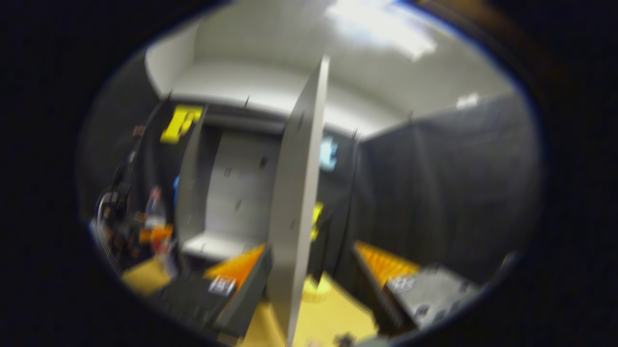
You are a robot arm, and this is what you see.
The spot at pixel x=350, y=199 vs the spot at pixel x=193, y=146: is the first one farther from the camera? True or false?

True.

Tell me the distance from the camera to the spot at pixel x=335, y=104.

About 1.63 m.

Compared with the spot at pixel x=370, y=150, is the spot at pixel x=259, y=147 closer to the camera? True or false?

True.

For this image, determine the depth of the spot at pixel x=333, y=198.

About 1.22 m.

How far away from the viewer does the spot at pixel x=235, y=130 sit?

About 0.61 m.

